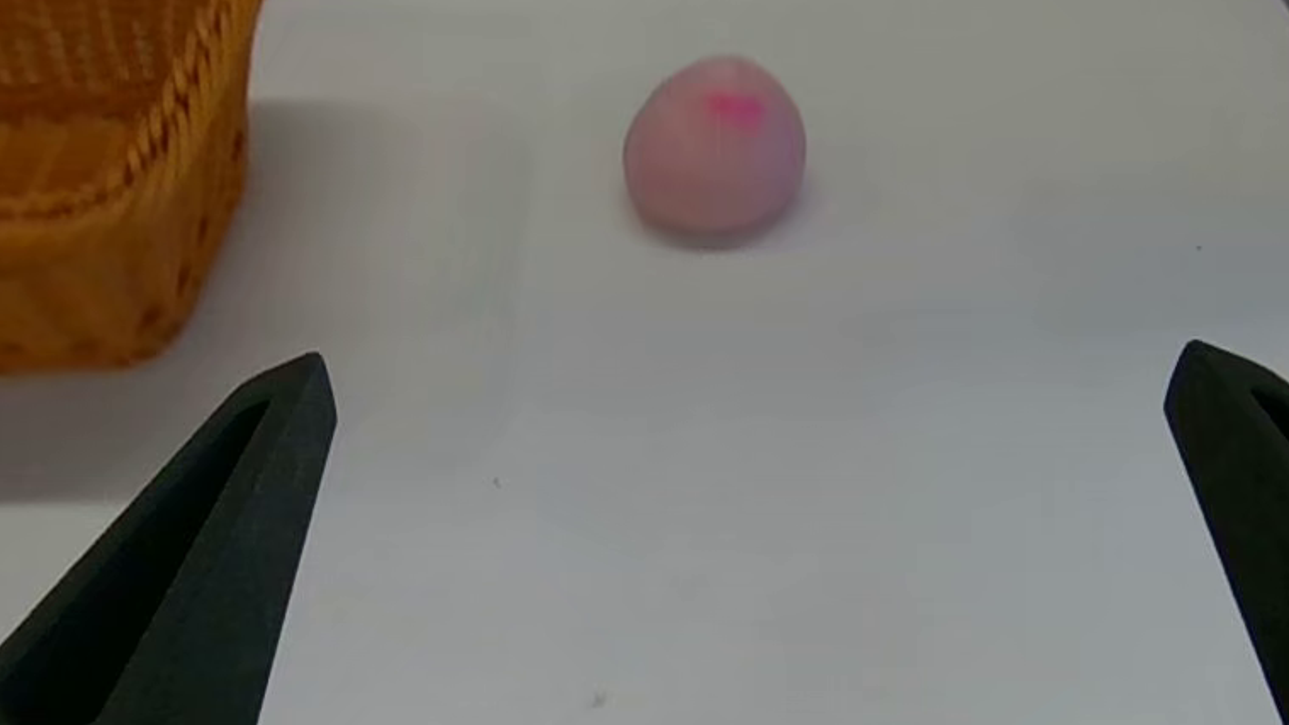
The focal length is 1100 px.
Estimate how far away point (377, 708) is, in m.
0.272
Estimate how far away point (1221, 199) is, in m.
0.394
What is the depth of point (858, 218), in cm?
38.9
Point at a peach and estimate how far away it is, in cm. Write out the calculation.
Position in the image: (717, 168)
Edge pixels: (714, 56), (714, 248)
Apparent size = 248 - 56 = 192 px
Actual size ~ 6.4 cm
Distance from the camera = focal length * actual size / apparent size = 1100 * 6.4 / 192 = 36.7 cm
